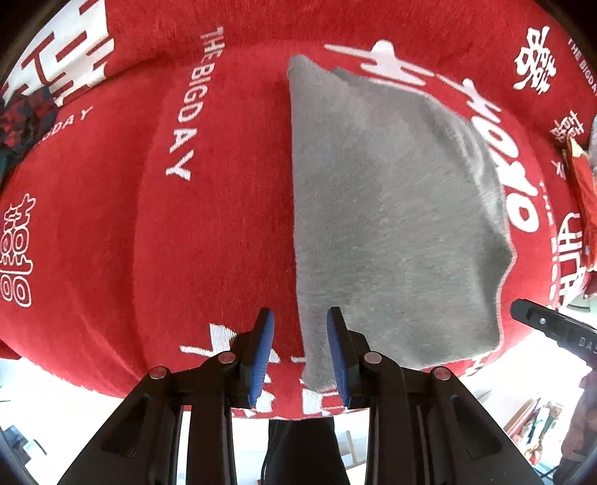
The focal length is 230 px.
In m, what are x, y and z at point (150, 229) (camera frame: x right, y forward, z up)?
(-0.147, 0.193, 0.024)

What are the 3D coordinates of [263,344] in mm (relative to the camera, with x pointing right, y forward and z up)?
(-15, 87, -37)

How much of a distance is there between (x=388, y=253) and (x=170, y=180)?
0.677ft

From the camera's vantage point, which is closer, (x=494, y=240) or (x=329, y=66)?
(x=494, y=240)

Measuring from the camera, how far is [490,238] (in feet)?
0.512

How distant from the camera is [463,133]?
16.9cm

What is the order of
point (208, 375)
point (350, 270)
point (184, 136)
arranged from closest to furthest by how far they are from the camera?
point (208, 375) → point (350, 270) → point (184, 136)

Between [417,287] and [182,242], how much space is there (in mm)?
197

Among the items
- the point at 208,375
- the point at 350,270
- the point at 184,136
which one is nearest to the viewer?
the point at 208,375

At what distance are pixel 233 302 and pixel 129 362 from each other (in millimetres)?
153

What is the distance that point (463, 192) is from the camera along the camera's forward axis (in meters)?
0.156

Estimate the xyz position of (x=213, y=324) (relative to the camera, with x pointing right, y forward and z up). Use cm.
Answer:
(-7.4, 18.1, -6.0)

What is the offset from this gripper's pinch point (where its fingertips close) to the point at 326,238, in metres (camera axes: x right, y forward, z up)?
(0.017, 0.017, 0.045)

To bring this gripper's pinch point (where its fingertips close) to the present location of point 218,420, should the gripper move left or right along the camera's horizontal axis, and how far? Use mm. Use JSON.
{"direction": "left", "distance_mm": 21}

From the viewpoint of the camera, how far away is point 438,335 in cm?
15.6

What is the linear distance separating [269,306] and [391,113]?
19.6 centimetres

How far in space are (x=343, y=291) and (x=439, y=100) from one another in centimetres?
31.4

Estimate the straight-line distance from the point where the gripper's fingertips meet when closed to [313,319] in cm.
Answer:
2.2

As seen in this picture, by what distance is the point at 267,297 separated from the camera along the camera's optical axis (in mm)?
182

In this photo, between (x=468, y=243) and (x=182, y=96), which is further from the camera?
(x=182, y=96)

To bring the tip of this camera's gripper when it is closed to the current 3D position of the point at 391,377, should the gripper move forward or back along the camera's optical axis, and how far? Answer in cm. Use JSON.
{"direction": "back", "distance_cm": 6.8}

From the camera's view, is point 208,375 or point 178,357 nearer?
point 208,375

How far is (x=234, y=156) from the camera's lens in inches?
7.61

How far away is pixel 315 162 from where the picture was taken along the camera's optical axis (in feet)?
0.501

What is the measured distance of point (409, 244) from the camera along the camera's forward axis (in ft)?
0.487

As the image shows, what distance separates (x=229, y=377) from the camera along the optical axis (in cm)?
6.8
